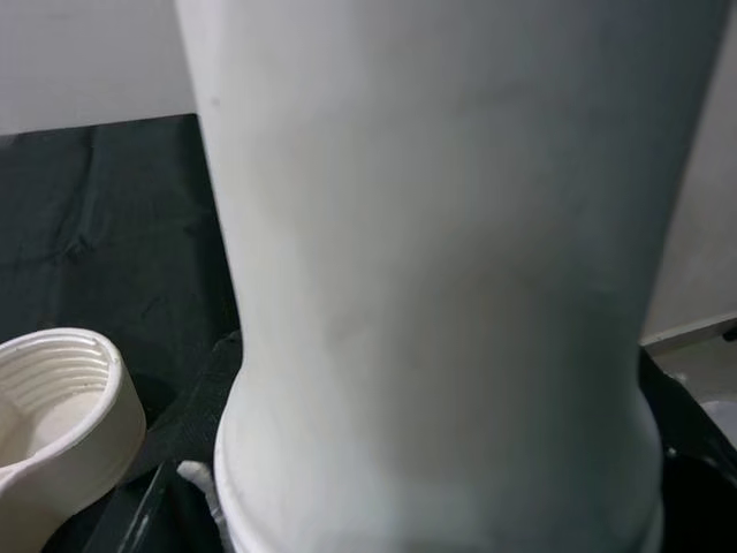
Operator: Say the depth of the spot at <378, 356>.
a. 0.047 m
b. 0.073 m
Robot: a
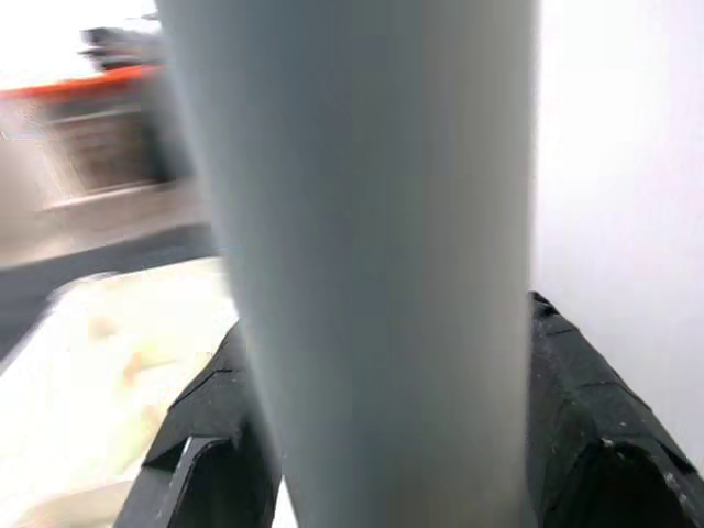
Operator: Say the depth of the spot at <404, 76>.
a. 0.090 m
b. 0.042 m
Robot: b
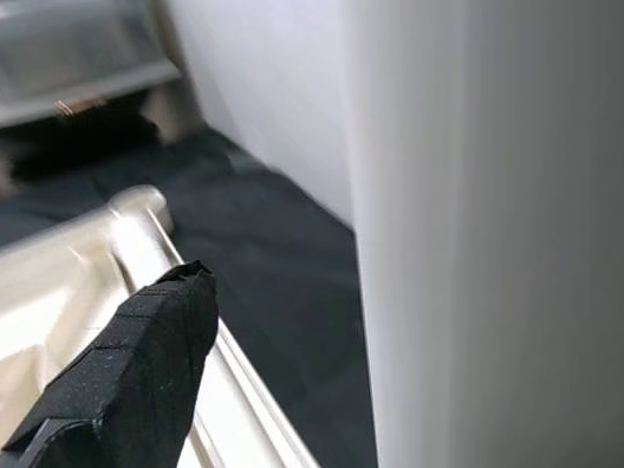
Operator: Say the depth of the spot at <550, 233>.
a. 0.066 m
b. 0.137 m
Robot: a
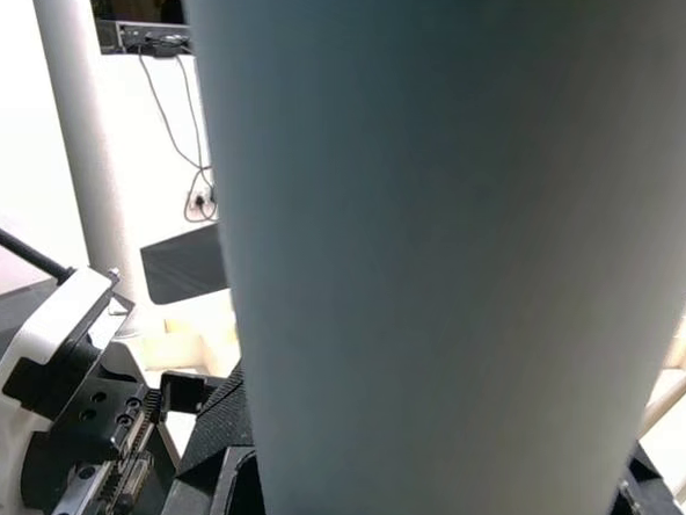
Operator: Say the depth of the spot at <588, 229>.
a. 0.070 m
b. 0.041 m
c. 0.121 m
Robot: b
